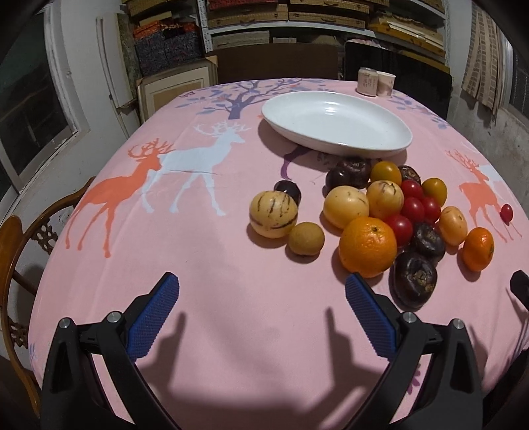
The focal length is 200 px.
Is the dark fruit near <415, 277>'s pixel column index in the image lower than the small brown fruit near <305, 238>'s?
No

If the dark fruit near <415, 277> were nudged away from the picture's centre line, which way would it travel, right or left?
Right

